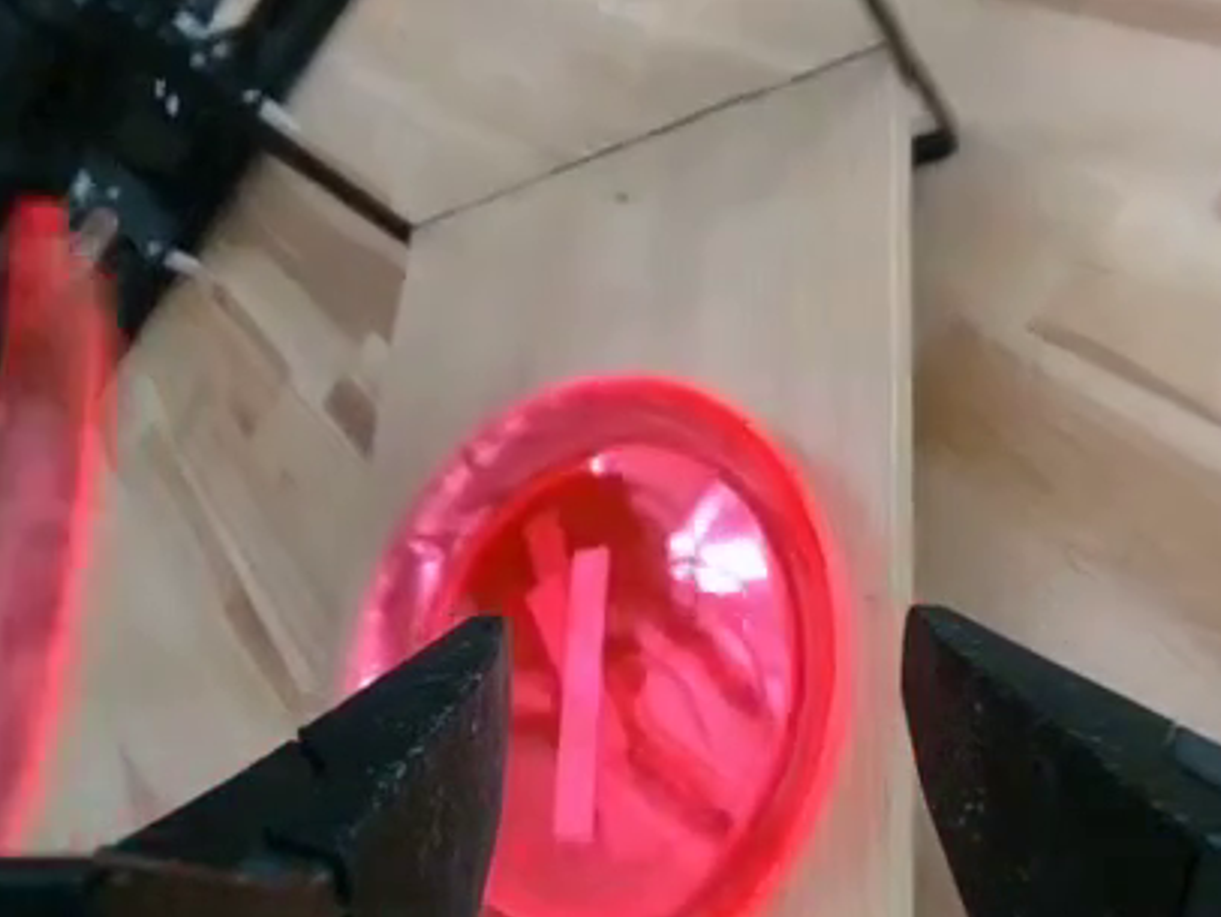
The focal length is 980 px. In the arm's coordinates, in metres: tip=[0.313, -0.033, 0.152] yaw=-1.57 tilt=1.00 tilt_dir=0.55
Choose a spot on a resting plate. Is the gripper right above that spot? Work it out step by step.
Resting plate: at (599, 668)
Where the gripper would land: (1096, 803)
Offset right in the image ≈ -0.098 m
Offset up in the image ≈ 0.035 m
Image right, in the arm's axes = (cos(yaw), sin(yaw)) = (cos(-1.57), sin(-1.57)) = (0.001, -1.000)
Image up, in the arm's axes = (-sin(yaw), cos(yaw)) = (1.000, 0.001)
Move = offset right × image right + offset up × image up = -0.098 × (0.001, -1.000) + 0.035 × (1.000, 0.001) = (0.035, 0.098) m
Target = tip + move = (0.313, -0.033) + (0.035, 0.098) = (0.348, 0.065) m
Length of the move = √(0.035² + 0.098²) = 0.104 m
Lined up (within 0.02 m)? 0.104 ≥ 0.02, so no
